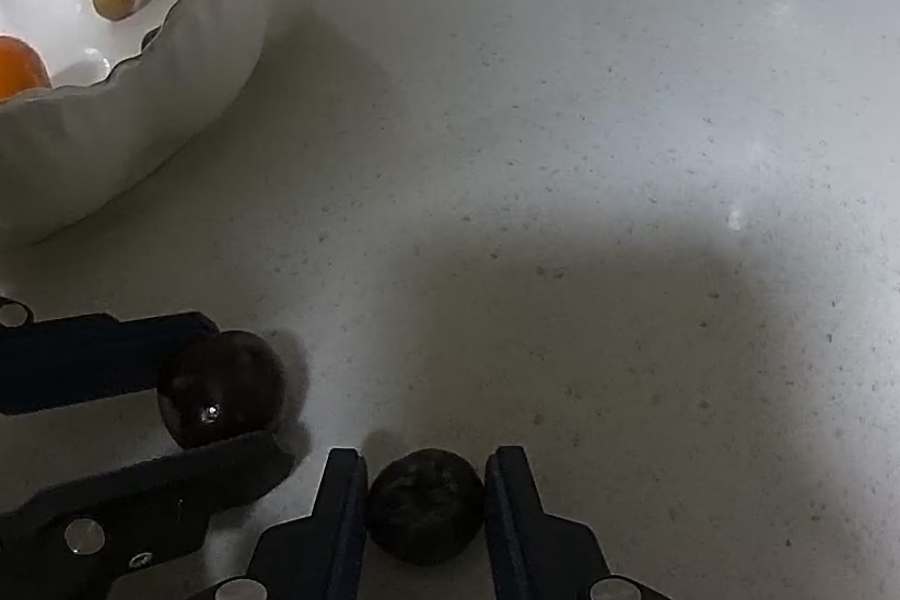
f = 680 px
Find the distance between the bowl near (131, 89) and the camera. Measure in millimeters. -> 148 millimeters
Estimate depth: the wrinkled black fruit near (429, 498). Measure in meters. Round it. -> 0.12 meters
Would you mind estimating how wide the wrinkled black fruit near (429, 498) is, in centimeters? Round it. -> 2 centimeters
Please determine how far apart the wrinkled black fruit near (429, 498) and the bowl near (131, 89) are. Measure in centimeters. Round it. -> 12 centimeters
